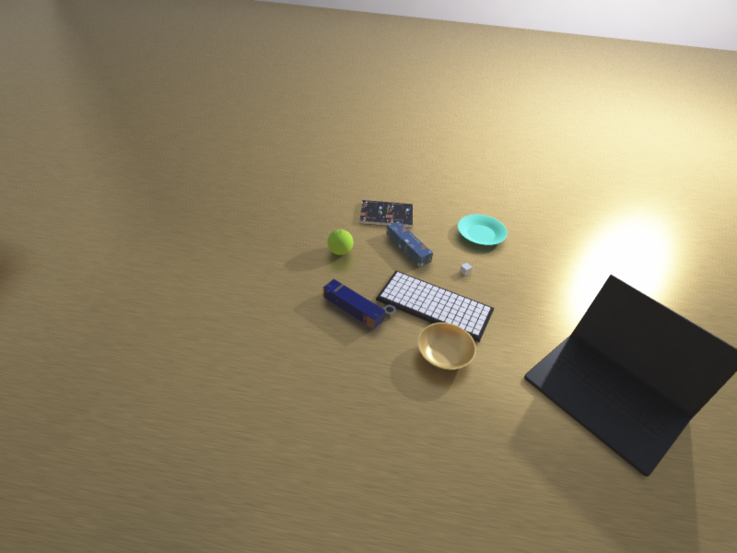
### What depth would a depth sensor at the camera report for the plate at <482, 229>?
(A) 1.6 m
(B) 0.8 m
A

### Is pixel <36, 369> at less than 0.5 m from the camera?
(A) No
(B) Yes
A

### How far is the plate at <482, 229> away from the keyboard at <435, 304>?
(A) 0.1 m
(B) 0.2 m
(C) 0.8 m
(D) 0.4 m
D

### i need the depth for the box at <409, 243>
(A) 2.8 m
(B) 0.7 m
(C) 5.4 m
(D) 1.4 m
D

